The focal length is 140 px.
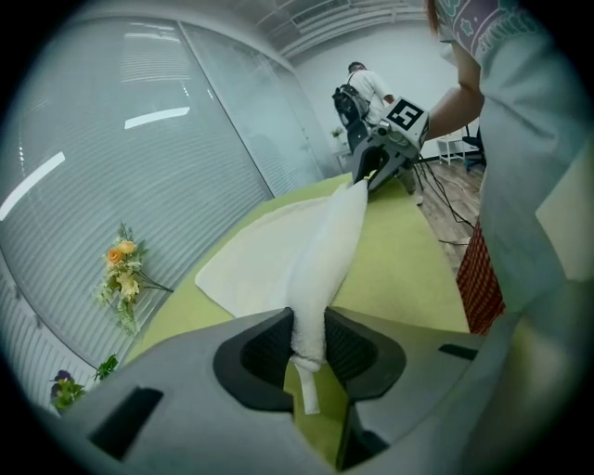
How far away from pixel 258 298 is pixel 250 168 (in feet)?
2.464

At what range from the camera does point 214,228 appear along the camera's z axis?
0.515 metres

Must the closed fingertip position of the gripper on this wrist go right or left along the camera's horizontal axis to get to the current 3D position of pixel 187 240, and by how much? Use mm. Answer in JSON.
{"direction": "left", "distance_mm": 407}

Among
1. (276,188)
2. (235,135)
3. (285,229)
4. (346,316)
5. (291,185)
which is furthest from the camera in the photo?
(291,185)

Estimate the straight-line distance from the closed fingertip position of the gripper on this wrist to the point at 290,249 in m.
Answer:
0.104

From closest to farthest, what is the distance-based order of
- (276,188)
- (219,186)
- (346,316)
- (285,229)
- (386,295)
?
(346,316) → (386,295) → (285,229) → (219,186) → (276,188)

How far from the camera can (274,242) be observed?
241mm

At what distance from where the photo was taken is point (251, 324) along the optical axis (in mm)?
76

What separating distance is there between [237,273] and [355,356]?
0.214 metres

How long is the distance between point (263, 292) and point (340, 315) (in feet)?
0.343

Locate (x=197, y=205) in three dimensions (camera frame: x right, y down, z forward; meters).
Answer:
(-0.397, -0.122, 0.458)

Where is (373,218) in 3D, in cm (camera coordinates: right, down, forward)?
(11.7, -3.0, 21.1)

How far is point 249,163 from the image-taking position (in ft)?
2.306

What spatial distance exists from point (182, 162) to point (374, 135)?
0.634 metres

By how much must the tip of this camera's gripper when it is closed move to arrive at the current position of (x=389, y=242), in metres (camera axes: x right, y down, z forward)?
(0.104, -0.047, 0.052)

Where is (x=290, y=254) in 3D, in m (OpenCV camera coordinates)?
(-0.014, 0.024, 0.194)

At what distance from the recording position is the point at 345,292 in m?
0.137

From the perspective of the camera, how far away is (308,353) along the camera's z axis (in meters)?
0.091

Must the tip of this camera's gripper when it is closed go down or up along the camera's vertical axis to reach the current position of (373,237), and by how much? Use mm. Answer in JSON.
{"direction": "up", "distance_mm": 54}

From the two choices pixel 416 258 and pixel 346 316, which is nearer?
pixel 346 316

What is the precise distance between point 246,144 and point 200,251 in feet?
2.064

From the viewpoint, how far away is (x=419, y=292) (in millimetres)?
100

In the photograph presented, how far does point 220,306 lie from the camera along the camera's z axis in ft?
0.649

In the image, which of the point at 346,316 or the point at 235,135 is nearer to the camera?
the point at 346,316

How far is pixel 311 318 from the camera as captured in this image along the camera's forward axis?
10.2 cm

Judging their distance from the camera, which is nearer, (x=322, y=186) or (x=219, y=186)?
(x=322, y=186)

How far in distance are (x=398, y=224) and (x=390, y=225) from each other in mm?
12
